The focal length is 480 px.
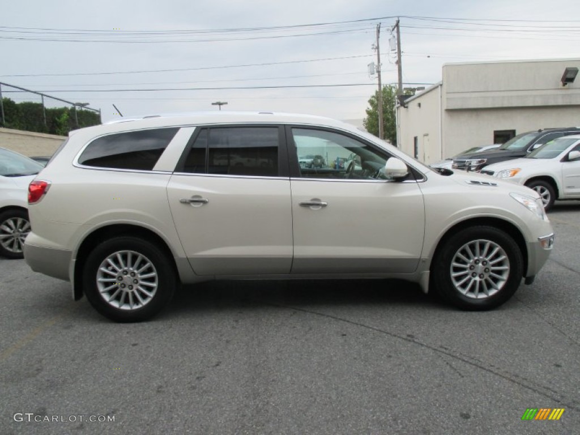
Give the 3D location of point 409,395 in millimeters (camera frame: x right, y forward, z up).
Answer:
(759, 3064, -1129)

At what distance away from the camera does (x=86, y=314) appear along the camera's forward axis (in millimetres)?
4746

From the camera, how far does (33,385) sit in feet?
10.8

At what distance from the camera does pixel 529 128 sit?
25.4 metres

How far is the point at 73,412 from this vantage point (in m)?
2.96

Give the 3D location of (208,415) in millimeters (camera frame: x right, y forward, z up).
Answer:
(-487, 2895, -1185)

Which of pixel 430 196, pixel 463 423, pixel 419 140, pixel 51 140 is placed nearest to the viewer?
pixel 463 423

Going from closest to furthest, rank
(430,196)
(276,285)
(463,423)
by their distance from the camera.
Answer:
1. (463,423)
2. (430,196)
3. (276,285)

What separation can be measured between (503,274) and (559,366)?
1.19 metres

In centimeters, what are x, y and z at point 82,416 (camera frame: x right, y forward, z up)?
(-125, 292, -120)

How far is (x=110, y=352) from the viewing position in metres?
3.82

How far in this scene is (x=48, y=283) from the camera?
19.2 feet

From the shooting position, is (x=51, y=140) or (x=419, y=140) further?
(x=419, y=140)

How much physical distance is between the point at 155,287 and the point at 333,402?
210cm

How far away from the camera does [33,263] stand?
14.7ft

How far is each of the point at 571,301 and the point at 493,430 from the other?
2.64m

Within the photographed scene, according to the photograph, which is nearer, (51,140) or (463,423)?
(463,423)

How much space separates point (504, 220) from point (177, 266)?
3.05 meters

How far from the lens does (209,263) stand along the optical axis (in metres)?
4.40

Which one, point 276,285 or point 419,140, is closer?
point 276,285

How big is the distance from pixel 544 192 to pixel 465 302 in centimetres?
712

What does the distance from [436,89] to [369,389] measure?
2582cm

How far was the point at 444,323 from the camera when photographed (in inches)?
167
